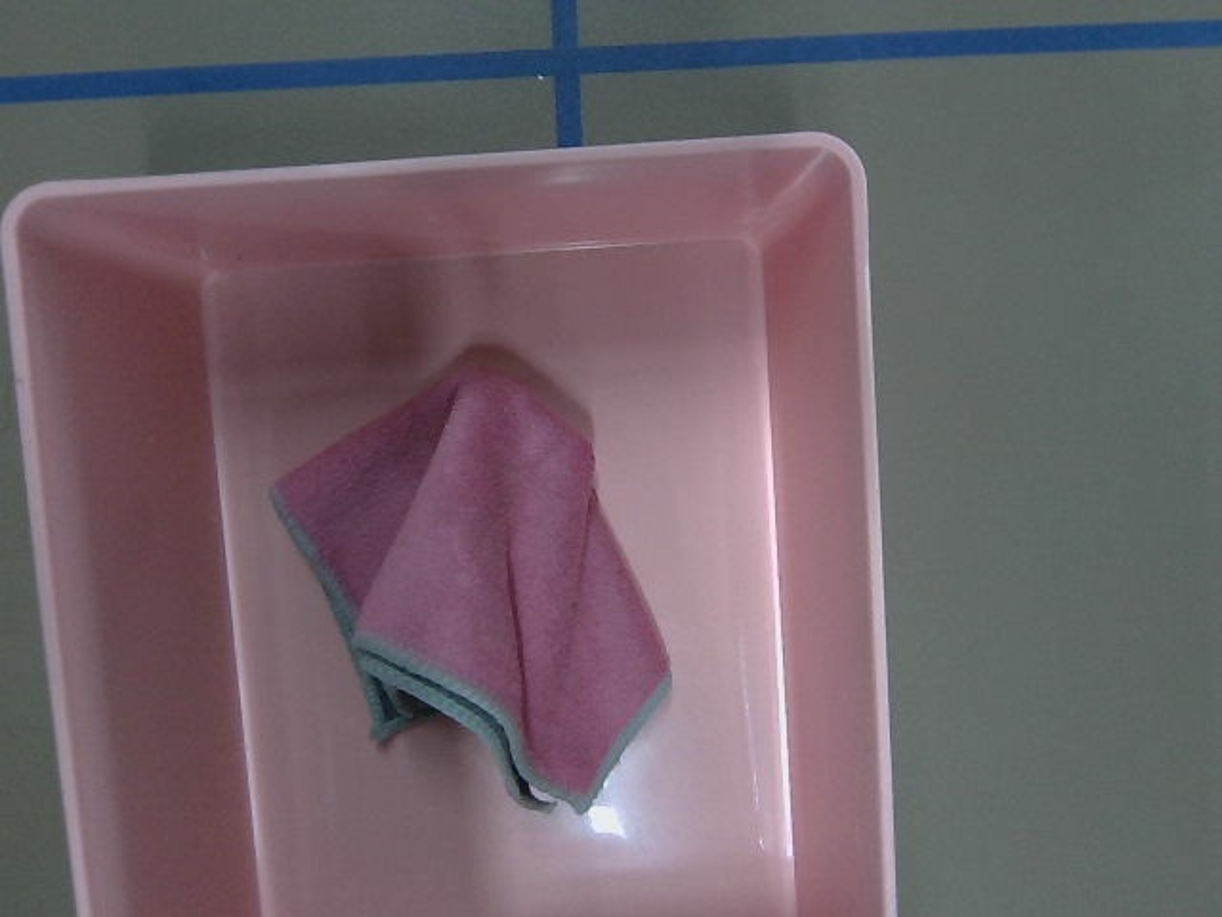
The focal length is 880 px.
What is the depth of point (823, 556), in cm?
30.6
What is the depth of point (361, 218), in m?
0.29
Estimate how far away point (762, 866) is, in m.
0.37
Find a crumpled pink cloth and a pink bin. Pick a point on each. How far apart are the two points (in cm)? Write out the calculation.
Crumpled pink cloth: at (487, 591), depth ≈ 30.8 cm
Pink bin: at (823, 476), depth ≈ 29.8 cm
Offset in the image plane ≈ 12.2 cm
Depth offset = 30.8 - 29.8 = 1.0 cm
Total distance = √(offset in the image plane² + depth offset²) = √(12.2² + 1.0²) = 12.2 cm
